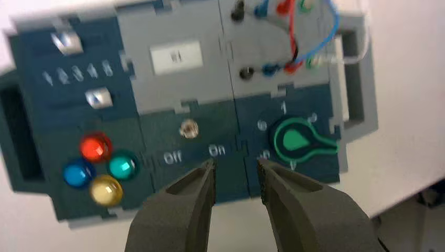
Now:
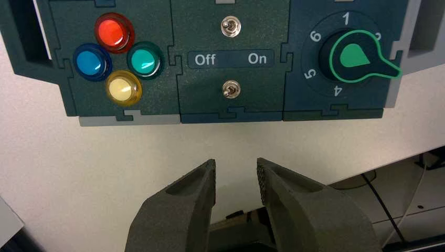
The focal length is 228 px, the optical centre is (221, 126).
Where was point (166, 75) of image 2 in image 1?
[141, 175]
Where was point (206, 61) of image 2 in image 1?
[174, 159]
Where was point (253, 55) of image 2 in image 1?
[213, 149]
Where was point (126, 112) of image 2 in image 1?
[109, 210]
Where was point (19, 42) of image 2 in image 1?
[18, 166]
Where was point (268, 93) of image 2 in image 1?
[233, 177]
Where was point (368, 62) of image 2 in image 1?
[308, 142]
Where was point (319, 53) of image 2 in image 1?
[268, 138]
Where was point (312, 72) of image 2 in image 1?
[266, 153]
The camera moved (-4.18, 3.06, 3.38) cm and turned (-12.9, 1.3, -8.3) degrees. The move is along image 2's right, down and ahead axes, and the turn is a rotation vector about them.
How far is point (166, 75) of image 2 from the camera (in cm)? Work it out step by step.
In image 1: (141, 175)
Lens distortion: small
Corrected for the turn = (141, 175) rotated by (12.9, -1.3, 8.3) degrees = (134, 111)
Shift in y = 111 - 75 = 36 px
Pixels from centre = 111 - 126 = -15 px
Depth = (focal length × move down - pixels from centre × move ahead) / shift = (228 × 3.06 - (-15) × 3.38) / 36 = (697.68 - (-50.7)) / 36 = 748.38 / 36 = 20.8 cm
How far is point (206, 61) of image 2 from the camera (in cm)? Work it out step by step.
In image 1: (174, 159)
Lens distortion: small
Corrected for the turn = (174, 159) rotated by (12.9, -1.3, 8.3) degrees = (168, 100)
Shift in y = 100 - 61 = 39 px
Pixels from centre = 100 - 126 = -26 px
Depth = (focal length × move down - pixels from centre × move ahead) / shift = (228 × 3.06 - (-26) × 3.38) / 39 = (697.68 - (-87.88)) / 39 = 785.56 / 39 = 20.1 cm
